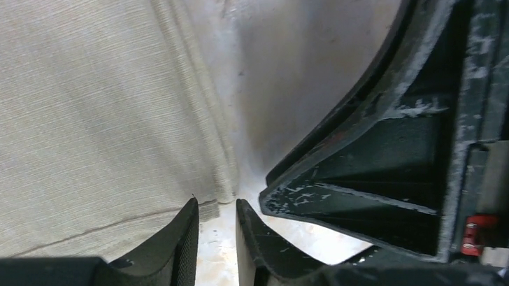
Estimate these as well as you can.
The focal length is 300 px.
1. The cloth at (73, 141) is on the left or the right of the end effector?
left
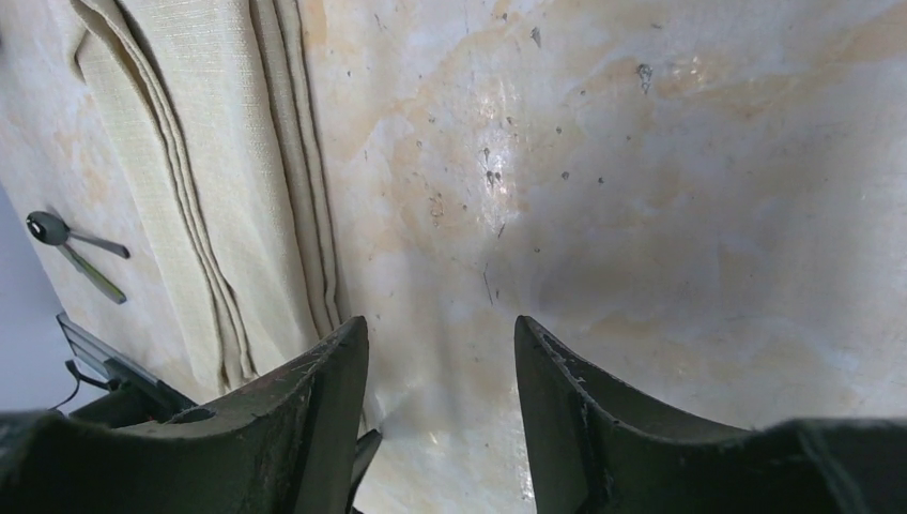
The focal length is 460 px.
2. The cloth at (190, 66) is on the left or the right of the end effector?
left
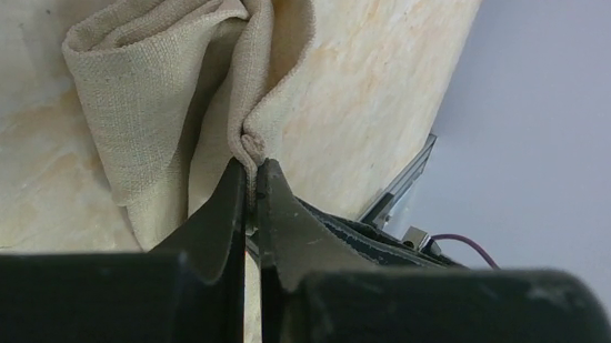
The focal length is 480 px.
3. The cloth at (186, 58) is on the left or the right of the end effector?
left
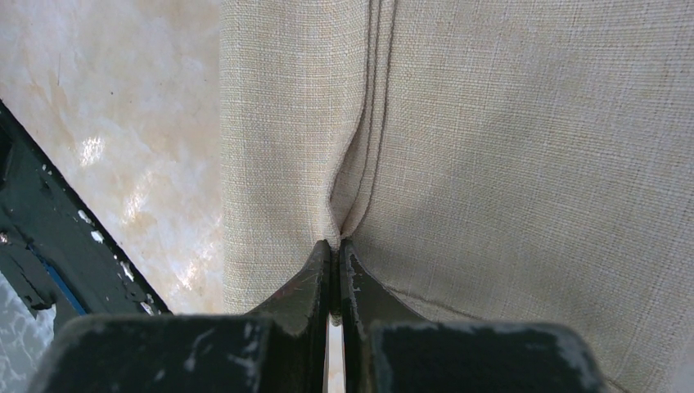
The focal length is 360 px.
4. The cloth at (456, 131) is on the left or the right of the end effector?
right
